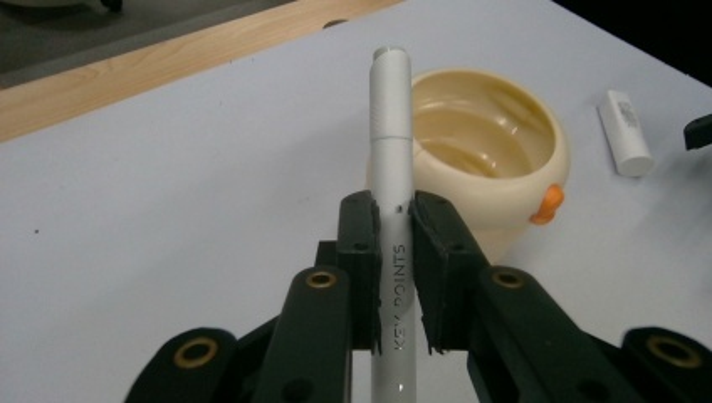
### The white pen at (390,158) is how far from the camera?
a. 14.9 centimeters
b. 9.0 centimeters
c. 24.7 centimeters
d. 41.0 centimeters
b

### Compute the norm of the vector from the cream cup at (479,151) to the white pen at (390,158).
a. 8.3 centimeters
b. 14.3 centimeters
b

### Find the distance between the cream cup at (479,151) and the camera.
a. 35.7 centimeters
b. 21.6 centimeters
b

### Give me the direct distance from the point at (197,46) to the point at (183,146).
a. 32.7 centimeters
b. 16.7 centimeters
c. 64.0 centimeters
b

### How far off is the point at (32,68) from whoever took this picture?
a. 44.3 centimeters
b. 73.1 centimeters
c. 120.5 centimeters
c

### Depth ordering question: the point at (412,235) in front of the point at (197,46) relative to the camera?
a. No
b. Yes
b

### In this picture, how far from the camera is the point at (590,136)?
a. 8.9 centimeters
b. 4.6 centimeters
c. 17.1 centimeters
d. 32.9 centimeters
d

